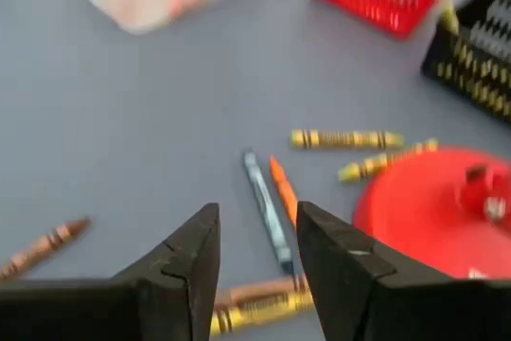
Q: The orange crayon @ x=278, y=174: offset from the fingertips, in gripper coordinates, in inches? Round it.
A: right: 1 in, down: 1 in, forward: 4 in
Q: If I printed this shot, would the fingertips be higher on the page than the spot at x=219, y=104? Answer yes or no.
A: no
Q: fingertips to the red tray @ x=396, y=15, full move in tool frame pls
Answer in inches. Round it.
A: right: 6 in, up: 4 in, forward: 10 in
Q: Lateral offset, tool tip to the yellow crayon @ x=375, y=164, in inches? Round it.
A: right: 4 in
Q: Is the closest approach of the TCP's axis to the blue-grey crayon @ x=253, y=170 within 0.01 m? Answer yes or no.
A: no
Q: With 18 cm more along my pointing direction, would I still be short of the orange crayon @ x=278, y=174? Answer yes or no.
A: no
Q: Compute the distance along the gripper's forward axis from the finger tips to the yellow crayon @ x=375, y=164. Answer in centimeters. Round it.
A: 12 cm
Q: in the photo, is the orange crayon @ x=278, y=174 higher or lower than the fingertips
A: higher
